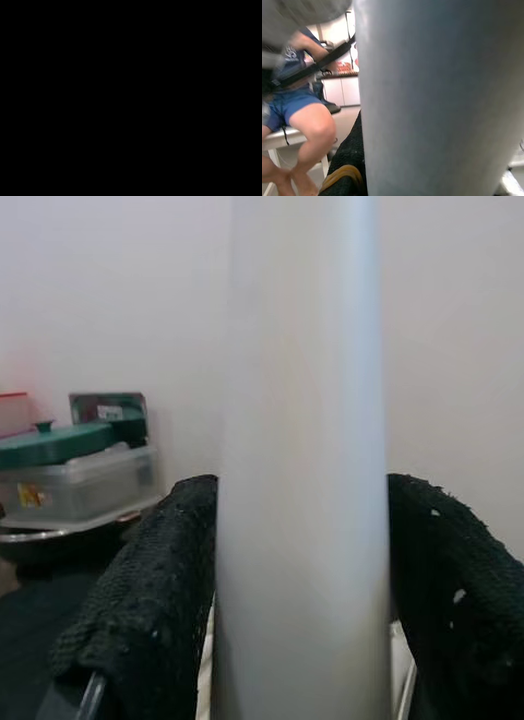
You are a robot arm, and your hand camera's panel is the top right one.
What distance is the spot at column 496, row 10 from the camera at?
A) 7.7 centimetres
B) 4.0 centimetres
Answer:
B
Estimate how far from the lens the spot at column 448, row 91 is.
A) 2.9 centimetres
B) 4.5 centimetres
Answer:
B
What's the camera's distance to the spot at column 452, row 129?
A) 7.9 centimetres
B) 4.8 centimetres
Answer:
B
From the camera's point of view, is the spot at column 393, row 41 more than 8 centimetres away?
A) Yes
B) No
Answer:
B
